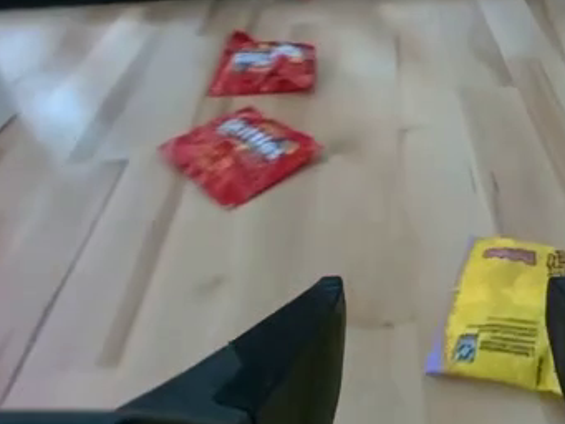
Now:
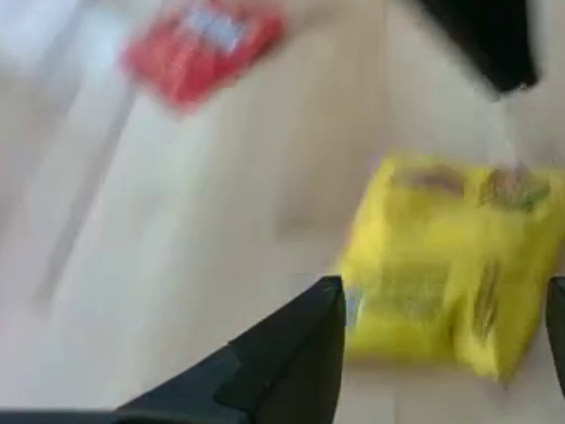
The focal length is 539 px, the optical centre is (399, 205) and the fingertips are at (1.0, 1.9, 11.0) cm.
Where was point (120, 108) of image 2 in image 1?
[168, 195]
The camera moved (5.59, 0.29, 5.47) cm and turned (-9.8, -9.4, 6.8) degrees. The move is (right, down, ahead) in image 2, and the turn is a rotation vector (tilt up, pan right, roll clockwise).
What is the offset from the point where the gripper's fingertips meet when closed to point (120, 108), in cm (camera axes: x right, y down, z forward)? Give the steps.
Match in image 1: (168, 195)
Lens distortion: small
With the camera's turn undone = (168, 195) rotated by (9.8, 9.4, -6.8) degrees = (259, 126)
Shift in x = 259 − 120 = 139 px
Pixels from centre = 259 − 399 = -140 px
Depth = (focal length × move right − pixels from centre × move ahead) ÷ shift = (539 × 5.59 − (-140) × 5.47) ÷ 139 = (3013.01 − (-765.8)) ÷ 139 = 3778.81 ÷ 139 = 27.2 cm
Right of the camera = (x − centre x) × depth ÷ focal length = (120 − 399) × 27.2 ÷ 539 = -14.1 cm
Down from the camera = (y − centre y) × depth ÷ focal length = (108 − 205) × 27.2 ÷ 539 = -4.9 cm
Offset = (right, down, depth) − fingertips = (-14.1, -4.9, 27.2) − (1.0, 1.9, 11.0) = (-15.1, -6.8, 16.2) cm
If I closed now, would that point be between the fingertips? no
